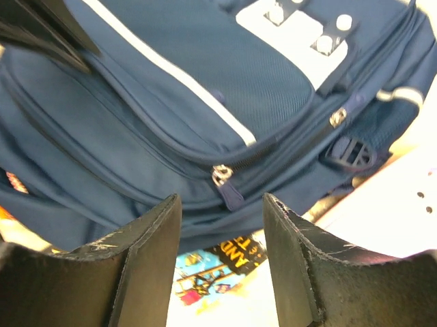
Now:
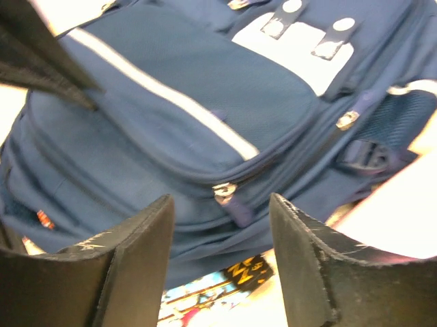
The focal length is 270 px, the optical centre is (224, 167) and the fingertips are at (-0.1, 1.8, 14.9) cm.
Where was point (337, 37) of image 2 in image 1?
[337, 34]
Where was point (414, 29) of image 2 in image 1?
[404, 38]
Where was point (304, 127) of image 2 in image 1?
[300, 119]
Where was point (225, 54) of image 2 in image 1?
[228, 35]
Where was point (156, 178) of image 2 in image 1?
[151, 153]
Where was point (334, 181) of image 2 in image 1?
[320, 174]
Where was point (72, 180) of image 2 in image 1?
[57, 145]
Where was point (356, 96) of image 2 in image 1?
[347, 95]
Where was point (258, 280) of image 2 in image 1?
[254, 263]
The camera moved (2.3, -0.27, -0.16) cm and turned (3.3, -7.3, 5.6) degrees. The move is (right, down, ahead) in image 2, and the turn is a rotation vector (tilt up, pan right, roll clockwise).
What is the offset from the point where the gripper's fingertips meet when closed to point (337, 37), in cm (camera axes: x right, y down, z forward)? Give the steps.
Match in image 1: (337, 34)
Lens distortion: small
With the camera's turn undone = (337, 34) rotated by (-3.3, 7.3, -5.6) degrees = (362, 33)
Parallax in x = 362 - 337 = 25 px
Pixels from centre = 362 - 224 = 138 px
Depth = (focal length · move right - pixels from centre · move ahead) / parallax = (270 · 2.3 - 138 · (-0.16)) / 25 = (621 - (-22.08)) / 25 = 643.08 / 25 = 25.7 cm
Right of the camera ≈ 11.0 cm
Down from the camera ≈ -12.7 cm
Offset = (right, down, depth) - fingertips = (11.0, -12.7, 25.7) - (-0.1, 1.8, 14.9) = (11.1, -14.5, 10.8) cm
Between the fingers? no
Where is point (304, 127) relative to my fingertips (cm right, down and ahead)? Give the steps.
Match in image 1: (300, 119)
Lens distortion: small
With the camera's turn undone = (300, 119) rotated by (-3.3, 7.3, -5.6) degrees = (333, 124)
Parallax in x = 333 - 304 = 29 px
Pixels from centre = 333 - 224 = 109 px
Depth = (focal length · move right - pixels from centre · move ahead) / parallax = (270 · 2.3 - 109 · (-0.16)) / 29 = (621 - (-17.44)) / 29 = 638.44 / 29 = 22.0 cm
Right of the camera = (x - centre x) · depth / focal length = (304 - 224) · 22.0 / 270 = 6.5 cm
Down from the camera = (y - centre y) · depth / focal length = (127 - 167) · 22.0 / 270 = -3.3 cm
Offset = (right, down, depth) - fingertips = (6.5, -3.3, 22.0) - (-0.1, 1.8, 14.9) = (6.6, -5.1, 7.1) cm
Between the fingers? no
